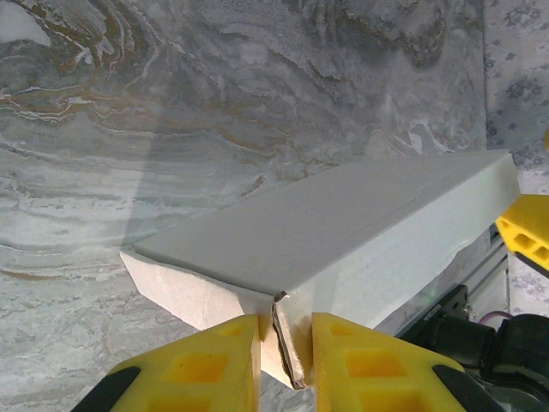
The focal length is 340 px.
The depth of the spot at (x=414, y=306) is 40 centimetres.
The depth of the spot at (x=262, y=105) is 24 centimetres.
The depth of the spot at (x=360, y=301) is 11 centimetres.
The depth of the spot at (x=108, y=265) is 18 centimetres.
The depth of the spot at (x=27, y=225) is 15 centimetres.
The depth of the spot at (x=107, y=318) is 18 centimetres.
